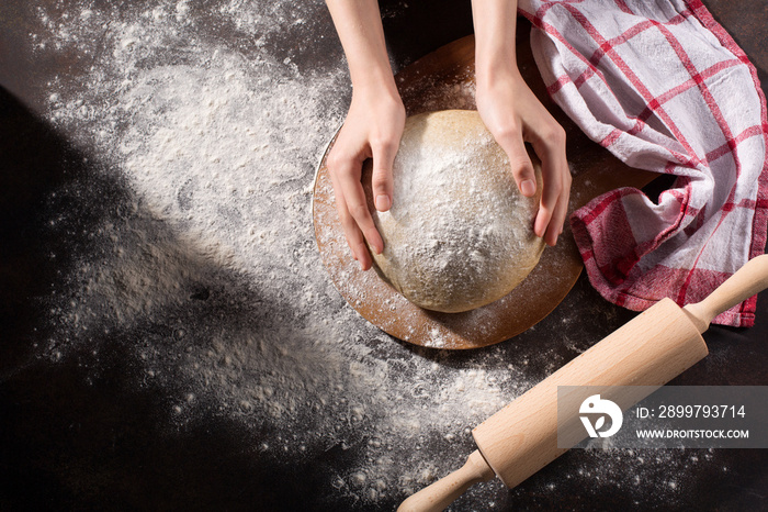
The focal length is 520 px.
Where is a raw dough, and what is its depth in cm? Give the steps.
Location: (454, 215)
Opposite edges: (445, 112), (463, 310)
Span in pixels = √((463 − 445)² + (310 − 112)²) = 199 px
True span ≈ 18.1 cm
Depth = focal length × true span ÷ span in pixels = 520 × 18.1 ÷ 199 = 47.3 cm
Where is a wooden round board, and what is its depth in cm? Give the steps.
Location: (553, 264)
Opposite edges: (405, 340), (527, 30)
Span in pixels = √((527 − 405)² + (340 − 30)²) = 333 px
True span ≈ 35.6 cm
Depth = focal length × true span ÷ span in pixels = 520 × 35.6 ÷ 333 = 55.6 cm
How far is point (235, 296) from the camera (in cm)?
60.3
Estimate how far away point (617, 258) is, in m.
0.562
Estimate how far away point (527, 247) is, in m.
0.482
